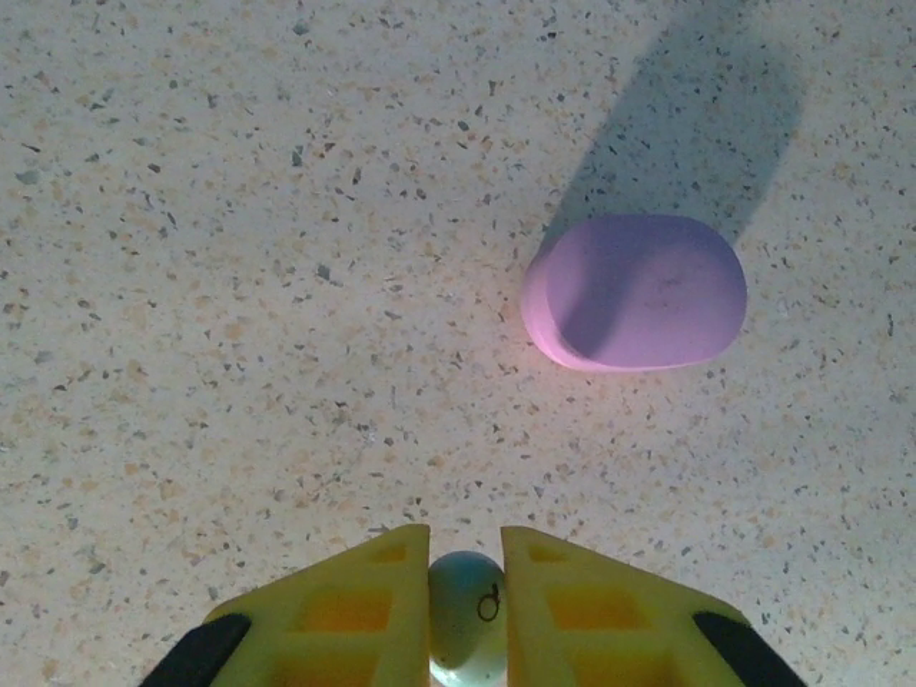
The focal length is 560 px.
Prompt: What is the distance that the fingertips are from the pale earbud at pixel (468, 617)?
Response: 0.4 in, roughly.

